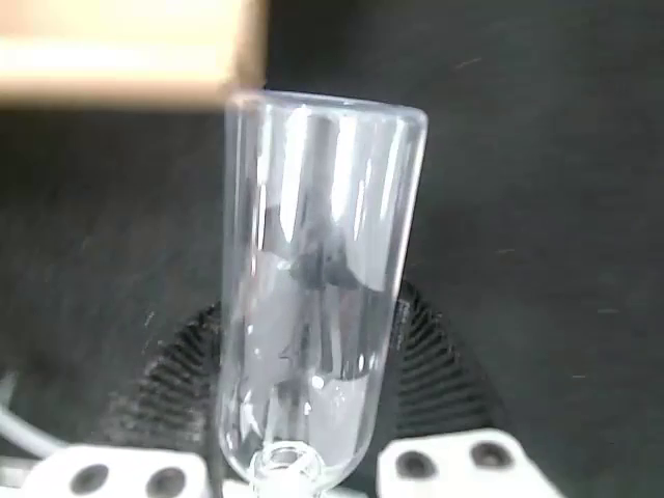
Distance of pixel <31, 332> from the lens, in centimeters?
about 16.1 cm
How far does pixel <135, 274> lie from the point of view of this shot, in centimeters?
about 15.7 cm
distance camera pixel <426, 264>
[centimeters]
about 15.8 cm
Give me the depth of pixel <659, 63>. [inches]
about 5.7 in
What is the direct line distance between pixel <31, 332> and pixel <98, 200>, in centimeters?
about 5.2 cm
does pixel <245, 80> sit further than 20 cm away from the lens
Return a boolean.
false
